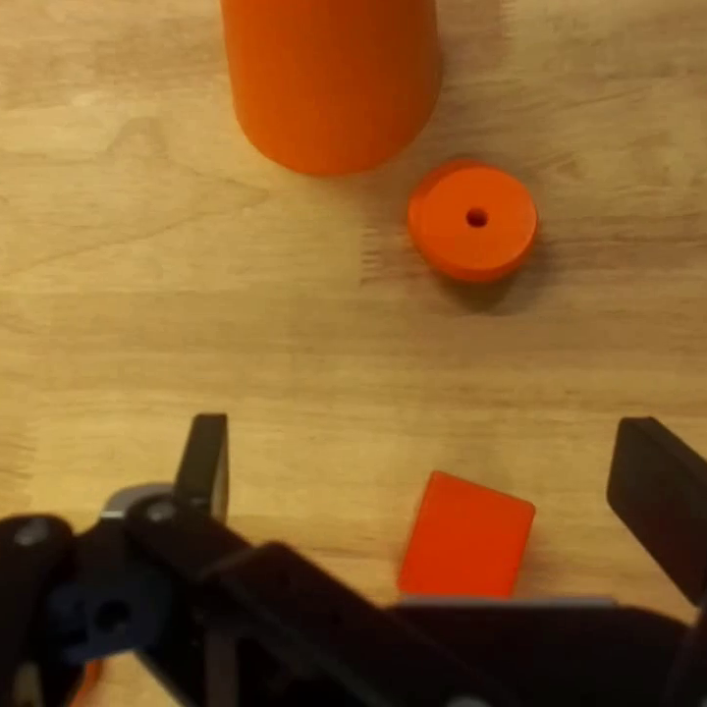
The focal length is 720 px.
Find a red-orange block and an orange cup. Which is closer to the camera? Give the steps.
Red-orange block: pixel (471, 526), depth: about 18.6 cm
Orange cup: pixel (336, 67), depth: about 21.0 cm
Depths: 18.6 < 21.0
Answer: red-orange block
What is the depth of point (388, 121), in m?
0.24
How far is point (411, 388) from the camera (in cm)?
23.2
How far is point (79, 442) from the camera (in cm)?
24.2
